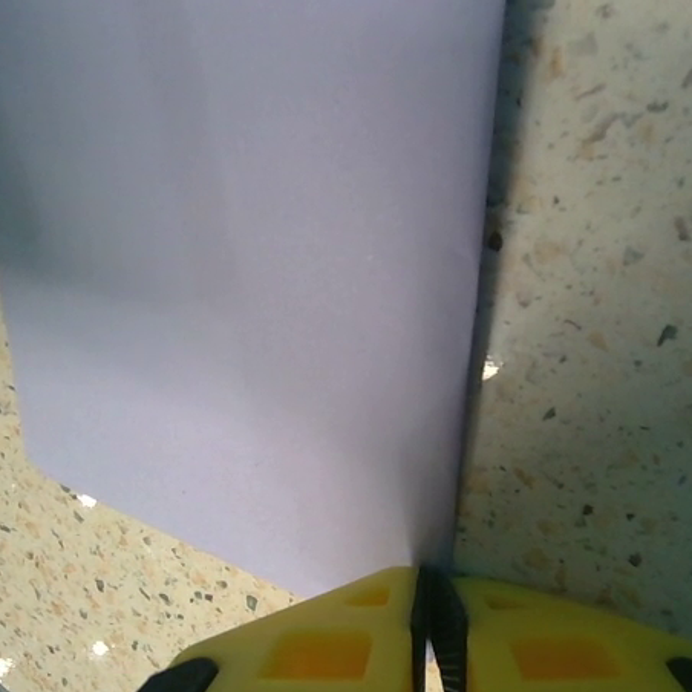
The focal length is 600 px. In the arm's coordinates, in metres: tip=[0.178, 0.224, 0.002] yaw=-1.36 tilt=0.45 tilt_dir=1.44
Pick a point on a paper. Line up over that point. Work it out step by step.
Paper: at (230, 192)
Spot straight below the gripper: (439, 596)
Offset right in the picture ~ -0.030 m
Offset up in the picture ~ 0.061 m
Picture right, in the arm's axes = (cos(yaw), sin(yaw)) = (cos(-1.36), sin(-1.36)) = (0.209, -0.978)
Picture up, in the arm's axes = (-sin(yaw), cos(yaw)) = (0.978, 0.209)
Move = offset right * picture right + offset up * picture up = -0.030 * (0.209, -0.978) + 0.061 * (0.978, 0.209) = (0.053, 0.042) m
Target = tip + move = (0.178, 0.224) + (0.053, 0.042) = (0.231, 0.266) m
Distance to move = sqrt(0.053**2 + 0.042**2) = 0.068 m
Lined up already (within 0.02 m)? 0.068 >= 0.02, so no
